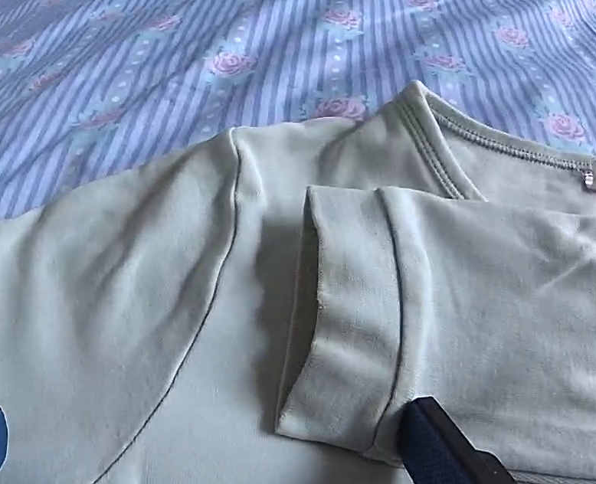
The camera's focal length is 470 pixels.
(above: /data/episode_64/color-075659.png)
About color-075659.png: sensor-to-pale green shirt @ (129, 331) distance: 126 mm.
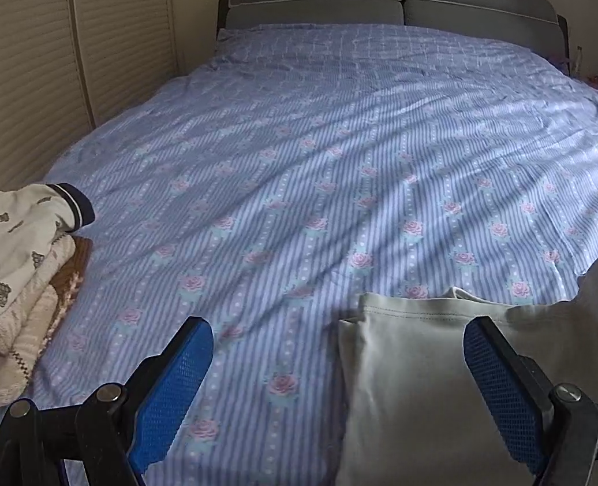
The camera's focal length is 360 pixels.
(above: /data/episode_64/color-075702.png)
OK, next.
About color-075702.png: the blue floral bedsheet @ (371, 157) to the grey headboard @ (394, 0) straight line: 1456 mm.
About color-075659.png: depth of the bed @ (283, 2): 249 mm.
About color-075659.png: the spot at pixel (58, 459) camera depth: 99 mm.
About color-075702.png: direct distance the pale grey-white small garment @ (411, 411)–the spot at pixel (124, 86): 1899 mm.
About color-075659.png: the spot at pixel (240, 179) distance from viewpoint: 147 mm.
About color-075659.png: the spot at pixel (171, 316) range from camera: 126 mm.
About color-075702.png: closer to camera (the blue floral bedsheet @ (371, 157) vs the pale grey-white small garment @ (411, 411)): The pale grey-white small garment.
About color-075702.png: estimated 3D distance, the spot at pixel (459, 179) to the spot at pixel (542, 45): 1615 mm.
